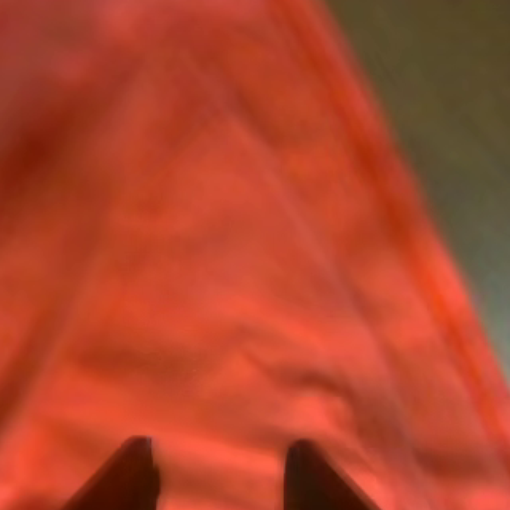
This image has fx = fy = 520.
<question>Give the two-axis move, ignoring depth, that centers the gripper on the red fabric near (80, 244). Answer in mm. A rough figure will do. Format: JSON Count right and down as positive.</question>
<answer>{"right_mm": -52, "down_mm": -2}</answer>
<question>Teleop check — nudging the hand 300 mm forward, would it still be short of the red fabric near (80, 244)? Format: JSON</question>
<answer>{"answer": false}</answer>
